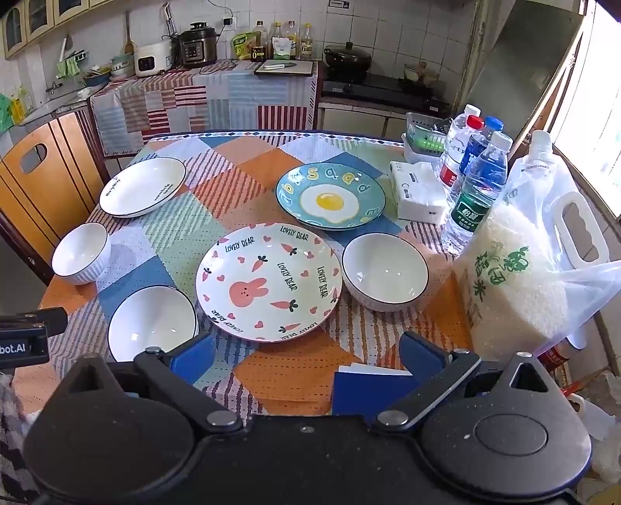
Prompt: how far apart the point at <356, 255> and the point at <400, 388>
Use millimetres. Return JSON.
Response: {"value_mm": 189}

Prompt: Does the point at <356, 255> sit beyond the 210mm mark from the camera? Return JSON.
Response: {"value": true}

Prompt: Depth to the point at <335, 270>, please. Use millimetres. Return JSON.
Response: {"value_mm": 405}

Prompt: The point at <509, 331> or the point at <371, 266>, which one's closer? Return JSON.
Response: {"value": "point at <509, 331>"}

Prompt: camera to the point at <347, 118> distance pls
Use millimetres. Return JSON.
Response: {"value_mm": 1342}

